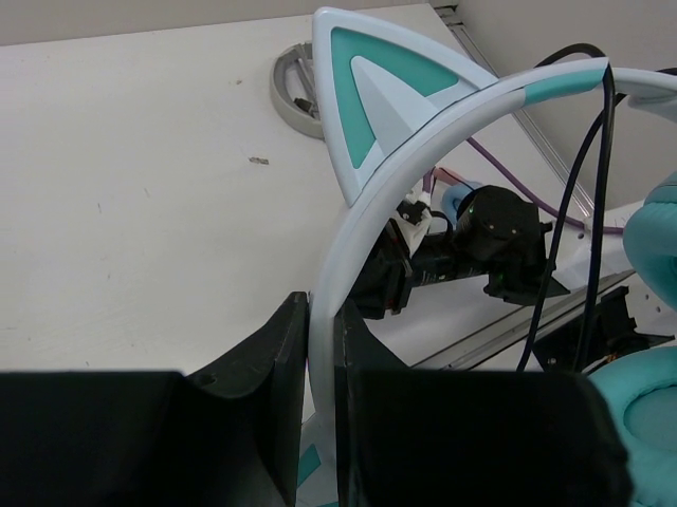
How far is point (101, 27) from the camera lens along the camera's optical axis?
667 millimetres

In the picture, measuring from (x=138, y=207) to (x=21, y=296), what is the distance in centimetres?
17.5

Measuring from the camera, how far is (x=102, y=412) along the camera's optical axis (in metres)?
0.032

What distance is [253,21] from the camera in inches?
30.81

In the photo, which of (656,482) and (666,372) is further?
(666,372)

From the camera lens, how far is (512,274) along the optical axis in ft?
1.448

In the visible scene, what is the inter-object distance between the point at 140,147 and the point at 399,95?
60.4 cm

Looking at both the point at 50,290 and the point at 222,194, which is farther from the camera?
the point at 222,194

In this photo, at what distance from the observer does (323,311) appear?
12.7 cm

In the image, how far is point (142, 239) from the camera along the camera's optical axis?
559 millimetres

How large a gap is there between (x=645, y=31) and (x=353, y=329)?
2.859 feet

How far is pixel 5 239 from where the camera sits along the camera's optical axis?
20.29 inches

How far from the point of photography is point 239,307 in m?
0.556

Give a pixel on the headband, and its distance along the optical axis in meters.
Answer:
[344, 254], 0.122 meters

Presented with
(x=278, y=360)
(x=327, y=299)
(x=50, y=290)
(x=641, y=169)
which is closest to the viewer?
(x=278, y=360)

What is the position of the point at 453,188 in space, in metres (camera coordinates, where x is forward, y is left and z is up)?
(0.667, -0.184, 0.111)

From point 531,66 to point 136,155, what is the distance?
812 millimetres

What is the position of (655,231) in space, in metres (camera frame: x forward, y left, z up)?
(0.146, -0.113, 0.009)
